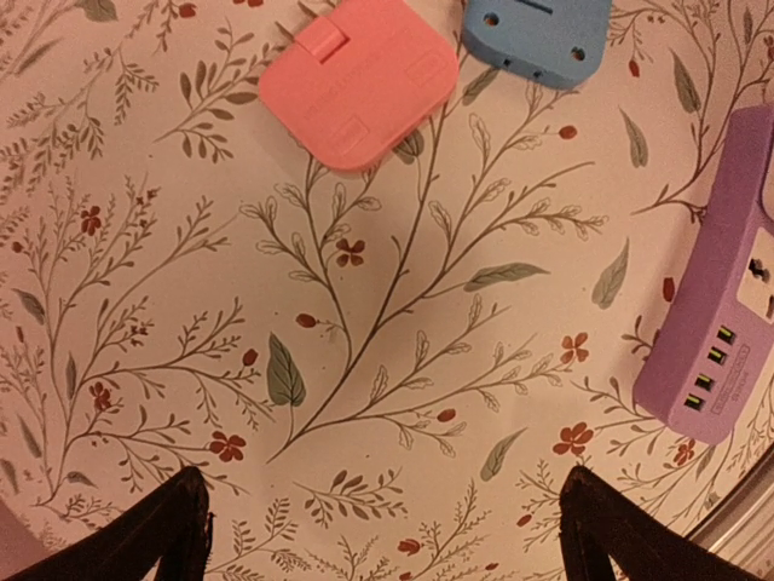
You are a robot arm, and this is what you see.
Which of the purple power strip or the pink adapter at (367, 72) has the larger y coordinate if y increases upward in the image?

The pink adapter.

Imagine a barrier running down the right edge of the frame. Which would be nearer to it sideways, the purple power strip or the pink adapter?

The purple power strip.

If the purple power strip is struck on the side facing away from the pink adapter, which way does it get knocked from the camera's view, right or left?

Left.

